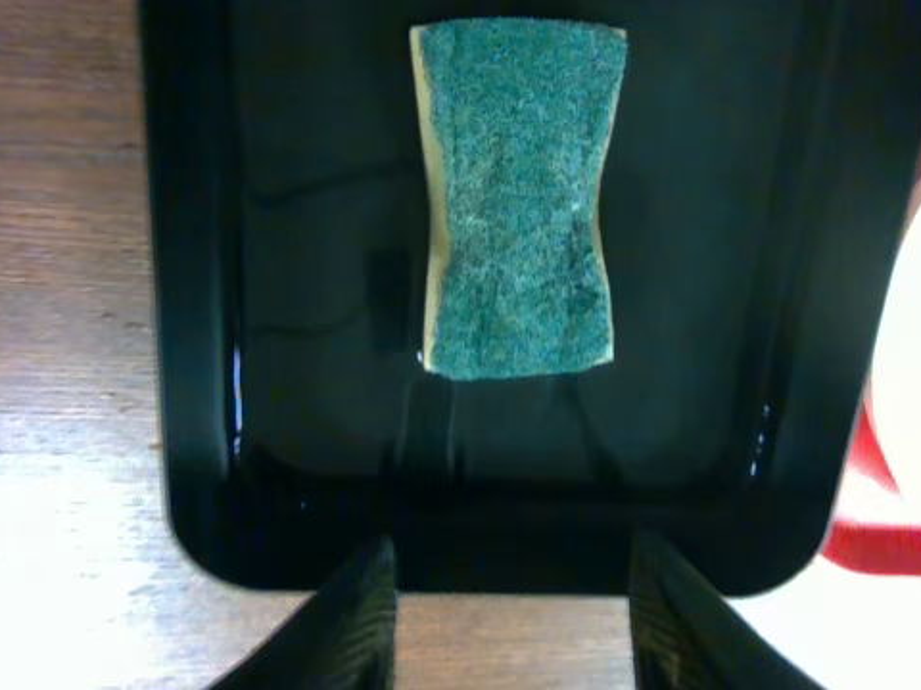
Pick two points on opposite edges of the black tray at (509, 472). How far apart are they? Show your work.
Actual span ≈ 18.8 cm
Edge pixels: (158, 297), (883, 297)
Apparent span = 883 - 158 = 725 px
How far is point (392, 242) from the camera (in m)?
0.19
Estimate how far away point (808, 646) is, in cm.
25.0
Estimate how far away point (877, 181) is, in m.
0.17
